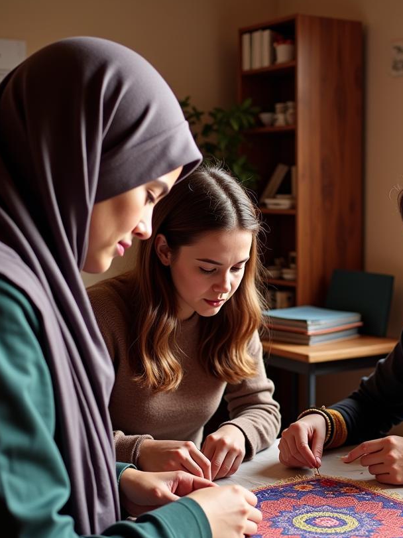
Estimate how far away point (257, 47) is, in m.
3.873
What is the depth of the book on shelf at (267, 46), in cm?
382.0
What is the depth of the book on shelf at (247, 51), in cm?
394.5
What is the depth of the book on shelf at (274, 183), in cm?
403.5
